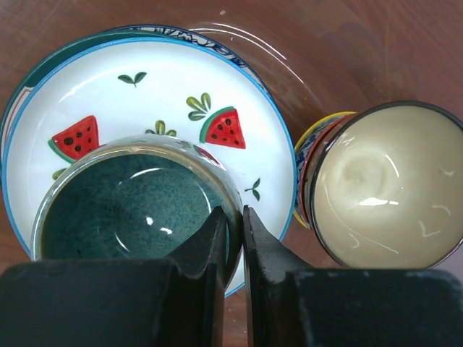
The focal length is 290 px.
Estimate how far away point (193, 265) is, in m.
0.07
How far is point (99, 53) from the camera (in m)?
0.19
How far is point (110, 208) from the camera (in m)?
0.16
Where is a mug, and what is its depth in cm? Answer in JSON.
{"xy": [134, 198], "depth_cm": 16.7}
